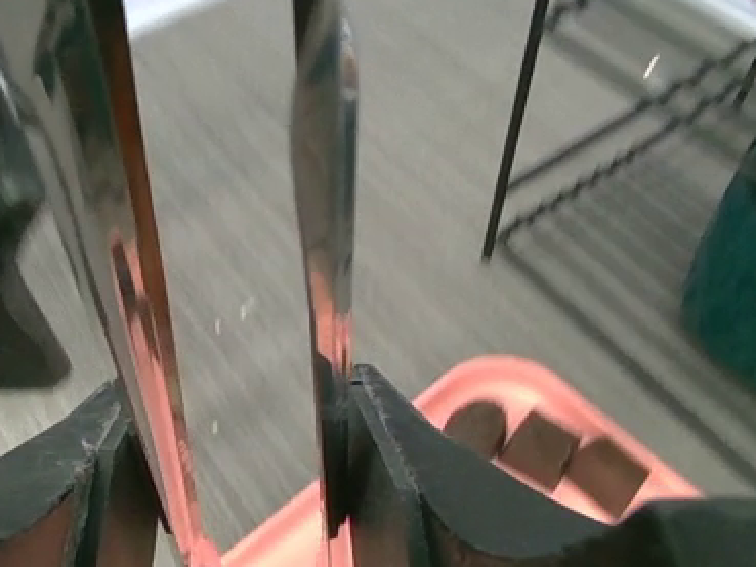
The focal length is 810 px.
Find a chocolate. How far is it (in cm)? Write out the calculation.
Position in the image: (541, 447)
Opposite edges: (514, 434), (566, 465)
Size in pixels = √((566 − 514)² + (465 − 434)²) = 61 px
Real size ≈ 2.4 cm
Distance from the camera = focal length × real size ÷ size in pixels = 810 × 2.4 ÷ 61 = 31.9 cm
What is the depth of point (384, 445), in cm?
10.3
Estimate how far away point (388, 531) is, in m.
0.100
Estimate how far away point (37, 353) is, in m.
0.244
